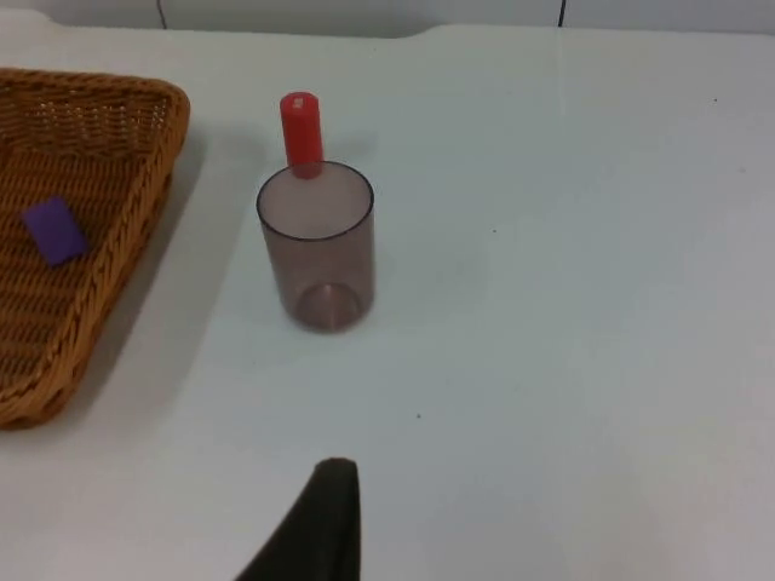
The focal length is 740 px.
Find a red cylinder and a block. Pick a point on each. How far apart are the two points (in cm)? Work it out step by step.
Red cylinder: pixel (300, 130), depth ≈ 55.6 cm
Block: pixel (55, 230), depth ≈ 51.1 cm
Offset across the image ≈ 18.2 cm
Depth offset = 55.6 − 51.1 = 4.5 cm
Distance = √(offset across the image² + depth offset²) = √(18.2² + 4.5²) = 18.7 cm
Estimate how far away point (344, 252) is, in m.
0.430
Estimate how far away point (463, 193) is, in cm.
57.7
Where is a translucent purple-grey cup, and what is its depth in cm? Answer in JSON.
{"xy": [317, 247], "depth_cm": 41.9}
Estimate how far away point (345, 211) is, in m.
0.457
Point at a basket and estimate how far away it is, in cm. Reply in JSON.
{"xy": [110, 84], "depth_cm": 56.2}
